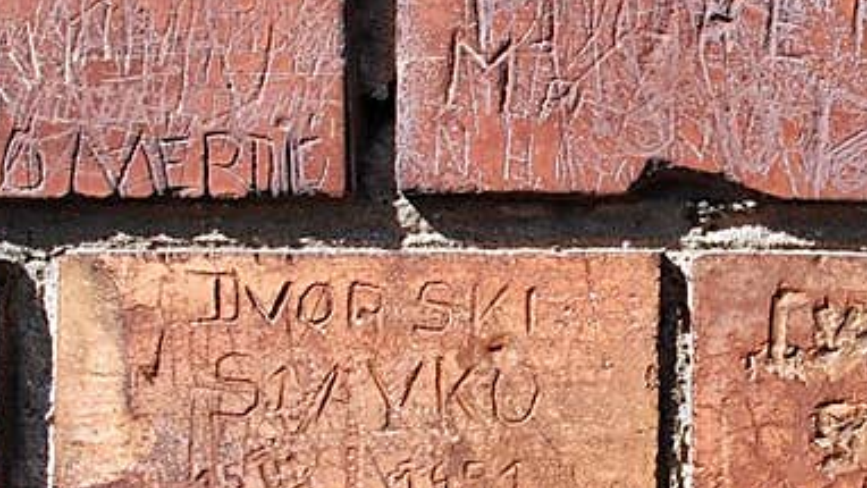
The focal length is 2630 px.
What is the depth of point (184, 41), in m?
0.629
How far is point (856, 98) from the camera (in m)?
0.623
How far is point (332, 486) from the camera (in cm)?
62.4
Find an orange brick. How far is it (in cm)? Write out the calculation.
Pixel: (357, 402)
Edge pixels: (55, 407), (657, 396)
Size in the image = √((657 − 55)² + (407 − 396)²) = 602 px
Physical size ≈ 14.3 cm
Distance = focal length × physical size ÷ size in the image = 2630 × 14.3 ÷ 602 = 62.5 cm
